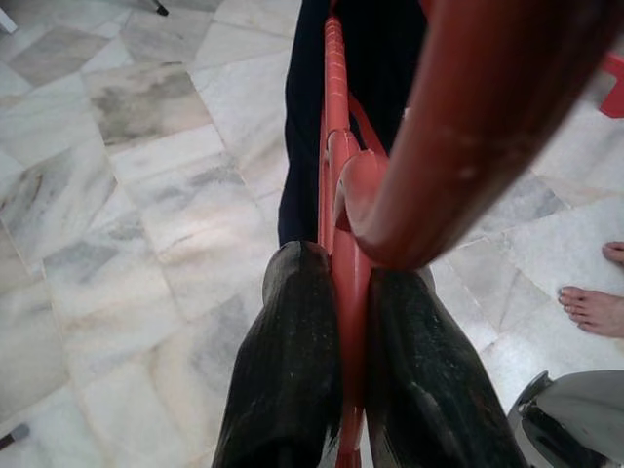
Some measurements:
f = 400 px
How far is the surface at column 168, row 454 from where the picture was taken in cm? Return JSON.
=> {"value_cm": 79.2}
what is distance between the surface at column 60, row 391 and the surface at column 167, row 41
(Unit: cm) Return JSON.
=> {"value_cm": 107.6}
depth of the surface at column 167, row 41
(Unit: cm) Return JSON.
=> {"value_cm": 129.2}
the depth at the surface at column 62, row 438 in cm? Return JSON.
=> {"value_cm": 81.6}
Report the point-to-point distance between the surface at column 278, row 258 and the surface at column 554, row 212. (Unit: cm) Return JSON.
=> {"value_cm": 104.9}
